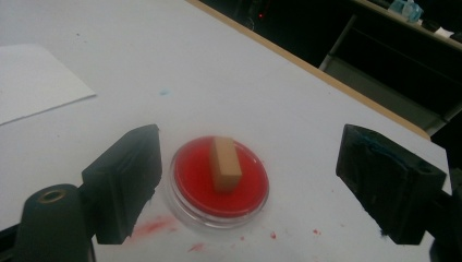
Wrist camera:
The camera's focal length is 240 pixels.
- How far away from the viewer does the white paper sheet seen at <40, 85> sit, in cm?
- 21.2 cm
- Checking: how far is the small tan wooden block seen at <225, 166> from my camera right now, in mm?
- 160 mm
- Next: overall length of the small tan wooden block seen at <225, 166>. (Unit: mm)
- 40 mm
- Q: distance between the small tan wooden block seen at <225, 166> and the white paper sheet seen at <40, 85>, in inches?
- 7.4 in
